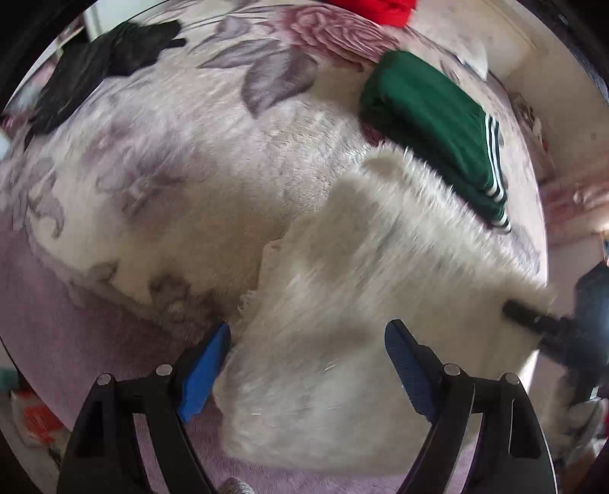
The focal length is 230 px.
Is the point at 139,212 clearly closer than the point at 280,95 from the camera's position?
Yes

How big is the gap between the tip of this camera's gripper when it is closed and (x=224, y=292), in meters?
0.119

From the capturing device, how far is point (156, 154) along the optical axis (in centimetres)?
22.7

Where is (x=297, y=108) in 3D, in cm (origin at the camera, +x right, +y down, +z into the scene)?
(-0.7, -21.6, 28.6)

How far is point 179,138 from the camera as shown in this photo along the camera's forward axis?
0.238 m

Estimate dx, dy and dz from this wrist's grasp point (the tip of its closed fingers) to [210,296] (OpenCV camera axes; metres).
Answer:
(-0.091, 0.004, 0.086)

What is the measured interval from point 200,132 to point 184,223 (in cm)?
12.7

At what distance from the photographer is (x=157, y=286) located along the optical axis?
0.205 meters

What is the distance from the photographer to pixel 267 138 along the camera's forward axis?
0.264 metres

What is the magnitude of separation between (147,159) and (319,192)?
220 mm

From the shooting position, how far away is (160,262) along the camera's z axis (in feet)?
0.688

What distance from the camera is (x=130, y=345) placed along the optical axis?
0.188 meters

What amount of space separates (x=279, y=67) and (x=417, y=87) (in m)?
0.238

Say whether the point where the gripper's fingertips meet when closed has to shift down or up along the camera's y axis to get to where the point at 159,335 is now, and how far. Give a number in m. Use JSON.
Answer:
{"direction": "down", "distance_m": 0.045}

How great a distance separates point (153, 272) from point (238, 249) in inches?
3.76

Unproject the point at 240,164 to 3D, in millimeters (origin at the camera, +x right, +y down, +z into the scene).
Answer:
(-72, -109, 250)

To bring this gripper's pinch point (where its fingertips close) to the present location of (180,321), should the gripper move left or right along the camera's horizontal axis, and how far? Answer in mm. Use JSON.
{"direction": "left", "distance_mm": 122}

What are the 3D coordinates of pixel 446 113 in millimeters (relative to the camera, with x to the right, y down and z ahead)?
(245, -246, 283)

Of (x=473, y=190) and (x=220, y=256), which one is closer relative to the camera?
(x=220, y=256)

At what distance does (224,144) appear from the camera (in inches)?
9.83

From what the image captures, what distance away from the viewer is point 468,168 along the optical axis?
284 mm

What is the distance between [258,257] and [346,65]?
1.375 feet

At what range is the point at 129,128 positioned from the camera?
22.3 cm

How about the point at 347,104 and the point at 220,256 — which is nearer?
the point at 220,256

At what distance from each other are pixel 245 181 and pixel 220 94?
16.3 centimetres
